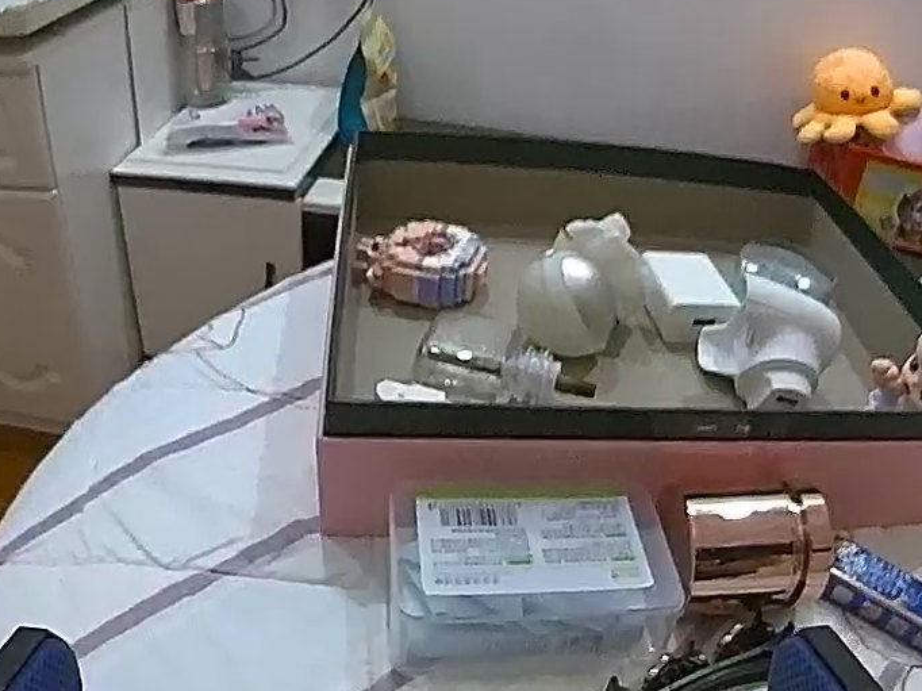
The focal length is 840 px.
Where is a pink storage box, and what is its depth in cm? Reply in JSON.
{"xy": [665, 427], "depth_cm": 26.9}
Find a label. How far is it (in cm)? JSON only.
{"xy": [507, 544], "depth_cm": 25.5}
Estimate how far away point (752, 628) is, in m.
0.260
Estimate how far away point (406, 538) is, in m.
0.256
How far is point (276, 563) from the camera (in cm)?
28.1
